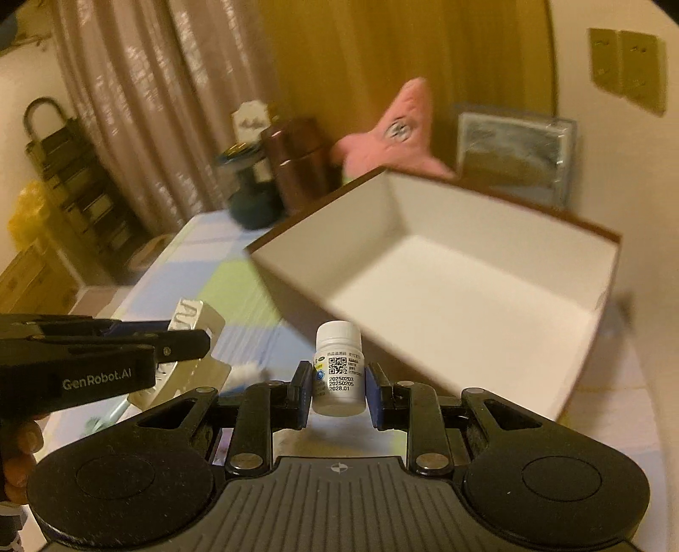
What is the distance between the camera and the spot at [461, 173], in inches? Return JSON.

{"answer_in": 19.7}

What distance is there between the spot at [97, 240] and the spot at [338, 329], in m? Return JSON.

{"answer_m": 2.268}

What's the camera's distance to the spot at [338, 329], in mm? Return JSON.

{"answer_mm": 138}

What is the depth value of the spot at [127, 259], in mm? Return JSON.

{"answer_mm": 1905}

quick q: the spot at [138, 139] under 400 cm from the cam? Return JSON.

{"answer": true}

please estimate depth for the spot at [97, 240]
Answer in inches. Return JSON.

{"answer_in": 66.0}

